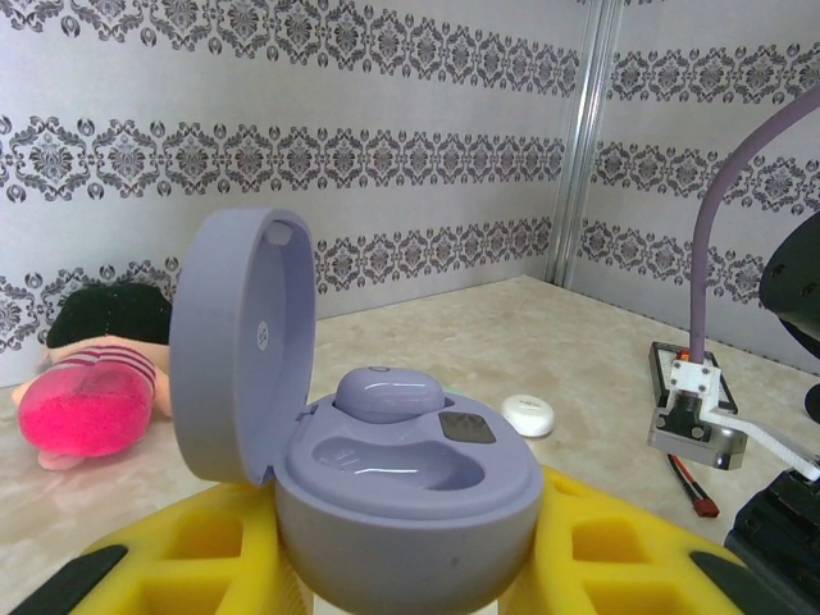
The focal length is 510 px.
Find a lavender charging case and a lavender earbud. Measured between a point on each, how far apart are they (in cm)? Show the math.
Lavender charging case: pixel (440, 513), depth: about 5.9 cm
Lavender earbud: pixel (374, 393), depth: about 9.1 cm
Gap in the image plane: about 1.3 cm
Depth gap = 9.1 - 5.9 = 3.2 cm
Total distance = sqrt(gap in the image plane^2 + depth gap^2) = sqrt(1.3^2 + 3.2^2) = 3.5 cm
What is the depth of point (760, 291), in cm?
22.5
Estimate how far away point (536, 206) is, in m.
0.869
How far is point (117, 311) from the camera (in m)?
0.436
